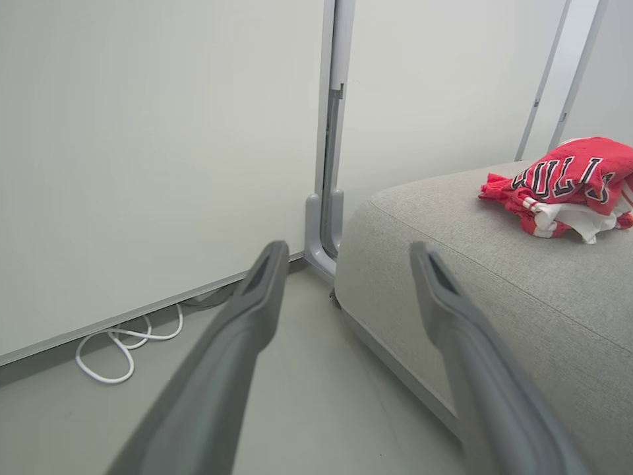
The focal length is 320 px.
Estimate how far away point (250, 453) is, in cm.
49.4
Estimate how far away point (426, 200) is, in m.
0.546
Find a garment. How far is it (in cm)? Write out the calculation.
Position in the image: (578, 190)
Edge pixels: (552, 150), (591, 243)
Span in pixels = √((591 - 552)² + (243 - 150)²) = 101 px
Physical span ≈ 13.5 cm
Distance = focal length × physical span / span in pixels = 320 × 13.5 / 101 = 42.8 cm
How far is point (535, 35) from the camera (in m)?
1.195
